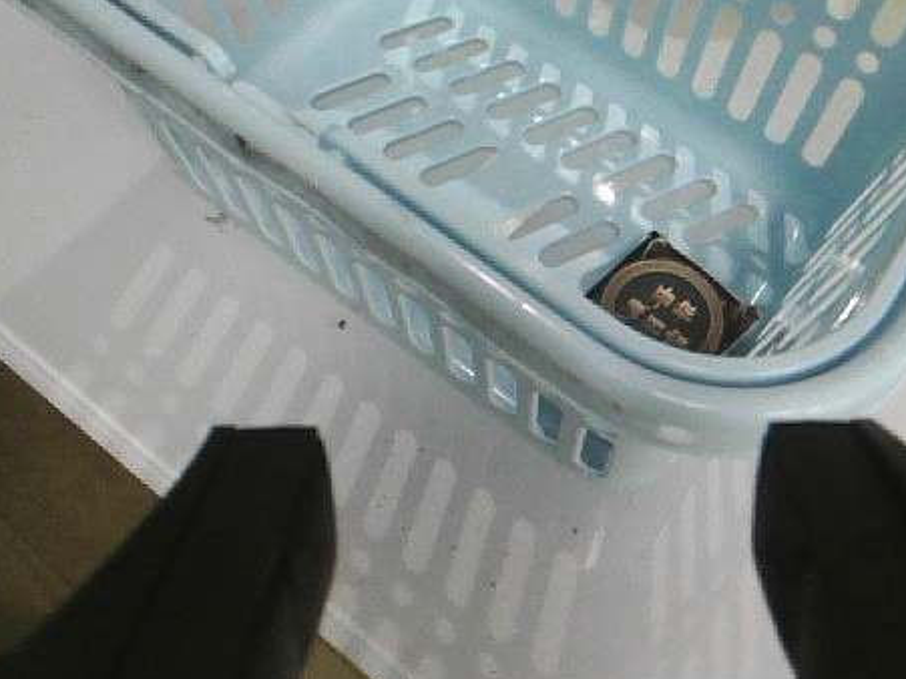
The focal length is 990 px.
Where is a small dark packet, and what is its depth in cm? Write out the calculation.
Location: (655, 292)
Opposite edges: (621, 264), (727, 346)
Size in pixels = sqrt((727 - 621)^2 + (346 - 264)^2) = 134 px
Actual size ≈ 5.2 cm
Depth = focal length * actual size / size in pixels = 990 * 5.2 / 134 = 38.4 cm
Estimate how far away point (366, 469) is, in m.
0.385
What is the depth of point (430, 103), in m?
0.463
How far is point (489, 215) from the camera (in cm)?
43.4
